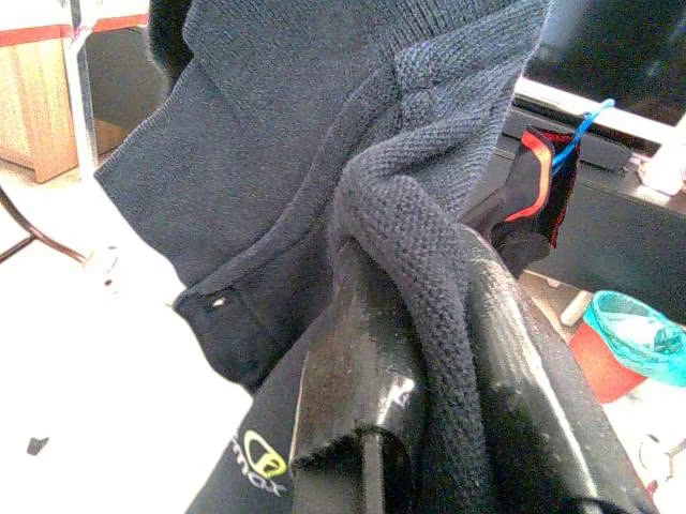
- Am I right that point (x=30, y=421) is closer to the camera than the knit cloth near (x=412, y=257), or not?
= No
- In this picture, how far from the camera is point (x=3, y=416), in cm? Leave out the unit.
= 82.3
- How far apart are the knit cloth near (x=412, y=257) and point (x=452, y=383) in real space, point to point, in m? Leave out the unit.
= 0.017
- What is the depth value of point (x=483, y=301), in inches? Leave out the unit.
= 2.5
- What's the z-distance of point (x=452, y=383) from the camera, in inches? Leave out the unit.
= 2.2
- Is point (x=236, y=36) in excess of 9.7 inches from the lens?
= No
